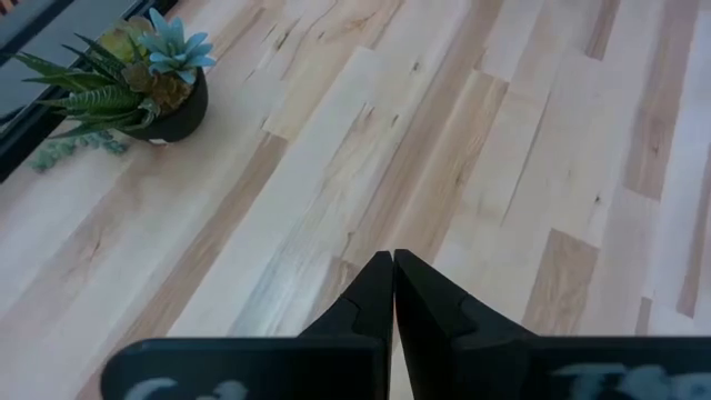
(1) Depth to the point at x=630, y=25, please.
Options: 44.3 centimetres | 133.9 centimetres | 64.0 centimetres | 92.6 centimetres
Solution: 44.3 centimetres
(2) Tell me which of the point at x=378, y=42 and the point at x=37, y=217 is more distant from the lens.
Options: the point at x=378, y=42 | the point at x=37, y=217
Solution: the point at x=378, y=42
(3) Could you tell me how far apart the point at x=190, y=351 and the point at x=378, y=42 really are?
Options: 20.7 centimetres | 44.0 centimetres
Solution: 44.0 centimetres
